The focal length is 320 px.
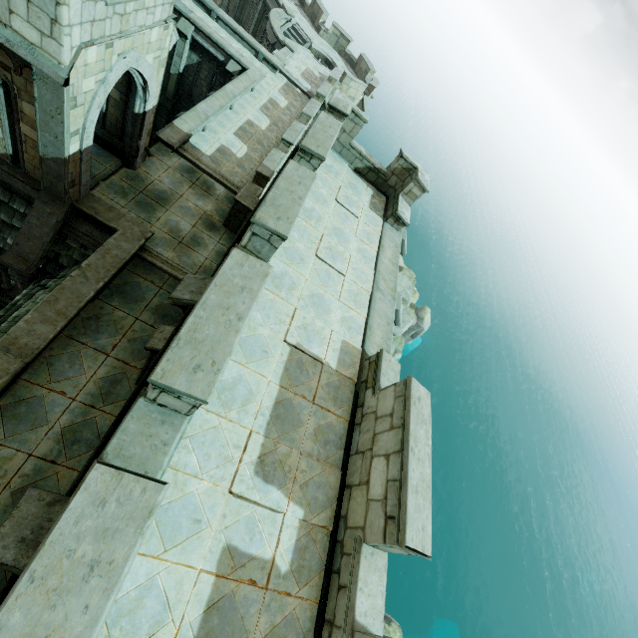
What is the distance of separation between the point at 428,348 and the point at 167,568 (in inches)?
2125

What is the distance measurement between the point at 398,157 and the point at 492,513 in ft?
196

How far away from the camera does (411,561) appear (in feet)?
153

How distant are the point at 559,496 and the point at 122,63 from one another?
276 ft

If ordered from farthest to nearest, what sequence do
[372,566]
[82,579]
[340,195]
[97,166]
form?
[97,166] → [340,195] → [372,566] → [82,579]

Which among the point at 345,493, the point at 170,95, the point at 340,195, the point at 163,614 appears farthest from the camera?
the point at 170,95

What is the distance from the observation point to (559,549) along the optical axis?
51.3m

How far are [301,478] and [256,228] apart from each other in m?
4.03

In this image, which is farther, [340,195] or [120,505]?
[340,195]

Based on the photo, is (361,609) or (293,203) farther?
(293,203)

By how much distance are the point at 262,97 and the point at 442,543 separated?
60368mm

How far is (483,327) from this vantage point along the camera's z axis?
75.9 m

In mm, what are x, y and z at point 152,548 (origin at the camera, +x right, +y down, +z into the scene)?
(-1883, 2591, 3598)

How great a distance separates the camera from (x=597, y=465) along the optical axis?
76.5 metres

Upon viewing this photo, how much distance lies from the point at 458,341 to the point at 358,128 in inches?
2383

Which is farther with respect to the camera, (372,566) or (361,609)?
(372,566)

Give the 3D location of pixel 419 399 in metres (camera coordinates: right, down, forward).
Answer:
(1.65, 1.32, 5.26)

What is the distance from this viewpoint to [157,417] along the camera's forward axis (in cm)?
374

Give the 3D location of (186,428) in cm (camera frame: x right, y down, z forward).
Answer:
(-180, 149, 435)

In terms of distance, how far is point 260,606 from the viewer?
155 inches

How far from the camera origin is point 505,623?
4169 cm

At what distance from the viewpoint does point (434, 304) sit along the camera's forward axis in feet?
214

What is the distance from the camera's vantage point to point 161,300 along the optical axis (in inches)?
391
